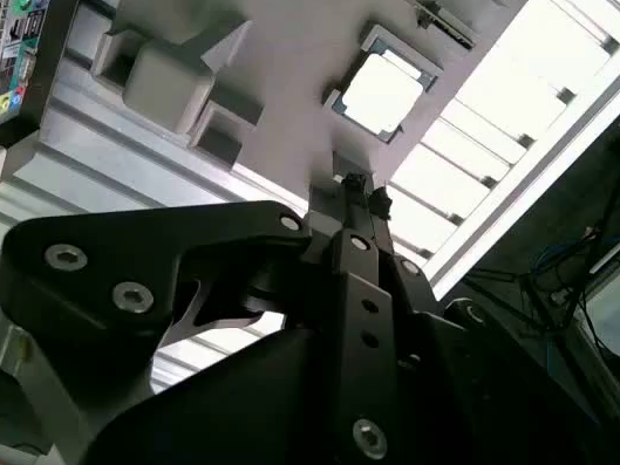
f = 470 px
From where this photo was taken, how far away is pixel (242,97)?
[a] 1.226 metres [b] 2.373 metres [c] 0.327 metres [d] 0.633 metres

[c]

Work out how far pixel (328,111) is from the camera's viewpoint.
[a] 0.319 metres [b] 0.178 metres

[a]

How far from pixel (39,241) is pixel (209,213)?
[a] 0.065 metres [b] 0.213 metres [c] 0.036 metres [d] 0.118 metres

[c]

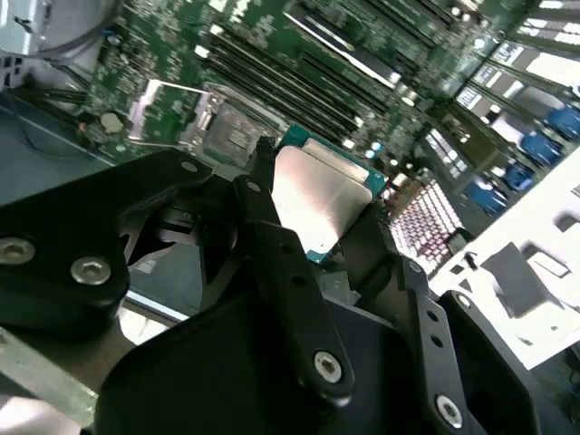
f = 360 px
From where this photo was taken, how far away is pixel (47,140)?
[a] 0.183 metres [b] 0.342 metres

[b]

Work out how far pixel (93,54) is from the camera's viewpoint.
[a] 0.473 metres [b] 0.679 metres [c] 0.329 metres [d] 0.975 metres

[c]

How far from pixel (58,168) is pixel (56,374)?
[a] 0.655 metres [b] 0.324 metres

[b]

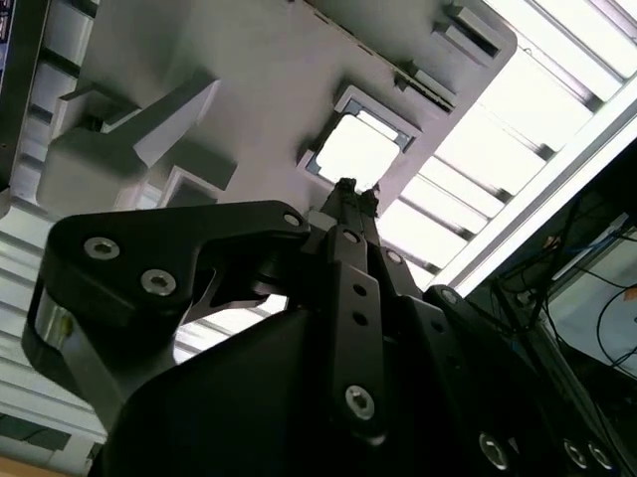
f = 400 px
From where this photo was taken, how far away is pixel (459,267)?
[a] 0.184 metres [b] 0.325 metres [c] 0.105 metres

[b]

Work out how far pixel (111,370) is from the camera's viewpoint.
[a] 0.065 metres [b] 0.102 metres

[a]

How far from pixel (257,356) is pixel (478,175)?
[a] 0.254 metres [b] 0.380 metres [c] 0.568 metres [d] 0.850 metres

[a]

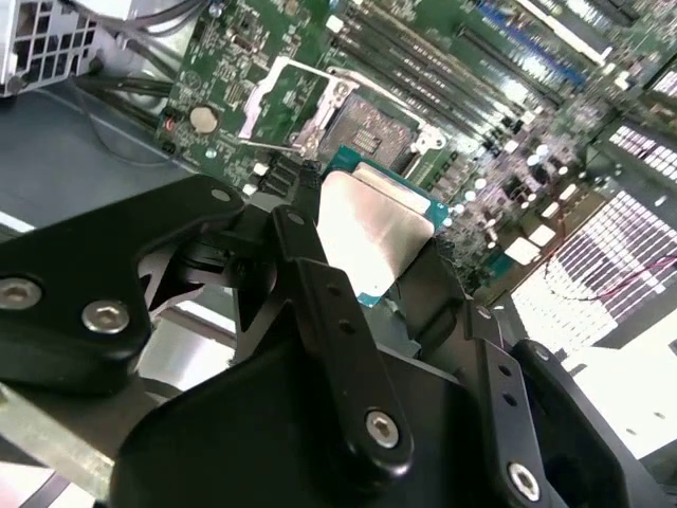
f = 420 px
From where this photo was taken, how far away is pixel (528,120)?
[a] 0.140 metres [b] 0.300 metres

[b]

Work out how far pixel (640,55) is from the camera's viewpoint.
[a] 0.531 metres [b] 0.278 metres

[b]

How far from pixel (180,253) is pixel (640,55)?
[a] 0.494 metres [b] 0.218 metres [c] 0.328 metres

[c]

